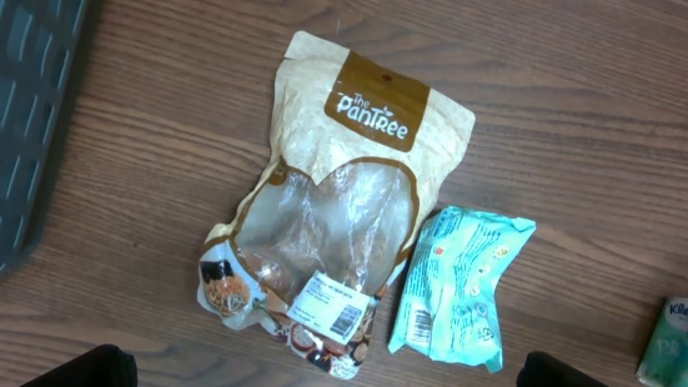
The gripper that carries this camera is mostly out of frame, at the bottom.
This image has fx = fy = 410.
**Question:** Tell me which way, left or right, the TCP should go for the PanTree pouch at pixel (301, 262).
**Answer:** left

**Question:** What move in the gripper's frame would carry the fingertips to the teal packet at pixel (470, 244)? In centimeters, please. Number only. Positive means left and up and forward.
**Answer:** (-10.4, -6.6, 18.2)

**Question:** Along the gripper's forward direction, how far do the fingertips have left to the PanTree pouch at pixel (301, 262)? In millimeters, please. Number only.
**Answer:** 167

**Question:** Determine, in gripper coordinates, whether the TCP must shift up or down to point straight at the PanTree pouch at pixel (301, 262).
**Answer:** down

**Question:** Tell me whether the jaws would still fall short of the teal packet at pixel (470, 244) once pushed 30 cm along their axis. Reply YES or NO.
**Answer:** NO

